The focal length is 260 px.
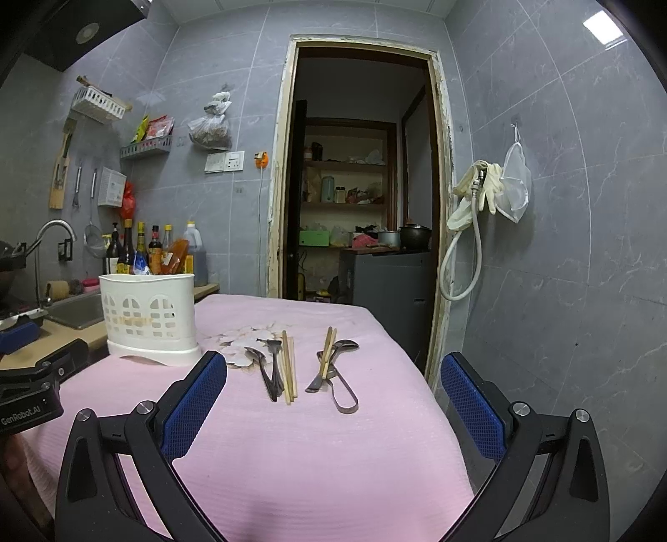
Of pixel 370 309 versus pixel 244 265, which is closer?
pixel 244 265

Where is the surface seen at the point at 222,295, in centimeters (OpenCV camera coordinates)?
(-32.5, 5.0, 72.1)

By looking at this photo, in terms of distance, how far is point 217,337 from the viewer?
42.6cm

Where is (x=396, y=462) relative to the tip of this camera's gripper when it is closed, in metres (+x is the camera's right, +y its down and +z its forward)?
(0.053, 0.117, 0.039)

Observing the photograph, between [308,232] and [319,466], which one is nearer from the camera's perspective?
[319,466]

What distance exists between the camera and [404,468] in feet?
0.53

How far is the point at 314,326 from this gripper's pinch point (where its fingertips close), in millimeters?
407

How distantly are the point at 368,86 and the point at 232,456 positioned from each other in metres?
2.37

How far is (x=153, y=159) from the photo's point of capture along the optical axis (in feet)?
2.90

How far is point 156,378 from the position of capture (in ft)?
0.85

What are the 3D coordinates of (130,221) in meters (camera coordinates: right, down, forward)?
(-0.768, -0.219, 0.742)

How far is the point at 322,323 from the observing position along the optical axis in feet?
1.81

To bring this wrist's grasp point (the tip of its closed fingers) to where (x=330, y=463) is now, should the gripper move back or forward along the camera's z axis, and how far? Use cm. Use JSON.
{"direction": "forward", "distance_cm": 4.1}

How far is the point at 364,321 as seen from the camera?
56.8 cm

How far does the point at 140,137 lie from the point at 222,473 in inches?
49.72

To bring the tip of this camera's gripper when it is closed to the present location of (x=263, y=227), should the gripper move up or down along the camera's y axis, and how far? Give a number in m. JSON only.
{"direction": "up", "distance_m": 0.236}

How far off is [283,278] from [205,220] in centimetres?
40.7

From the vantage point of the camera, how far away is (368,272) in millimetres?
1348

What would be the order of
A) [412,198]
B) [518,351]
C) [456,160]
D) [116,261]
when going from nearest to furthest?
1. [518,351]
2. [116,261]
3. [456,160]
4. [412,198]

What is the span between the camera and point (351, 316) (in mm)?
613

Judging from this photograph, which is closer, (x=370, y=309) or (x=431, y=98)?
(x=431, y=98)

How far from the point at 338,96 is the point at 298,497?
2533 mm

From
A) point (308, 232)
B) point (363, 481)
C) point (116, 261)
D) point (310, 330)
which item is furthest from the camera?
point (308, 232)

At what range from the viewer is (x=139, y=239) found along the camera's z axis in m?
0.84

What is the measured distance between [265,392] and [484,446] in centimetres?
26.3

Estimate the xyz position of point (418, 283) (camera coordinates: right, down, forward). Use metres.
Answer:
(0.495, 0.026, 1.397)

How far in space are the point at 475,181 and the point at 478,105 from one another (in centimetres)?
40.4
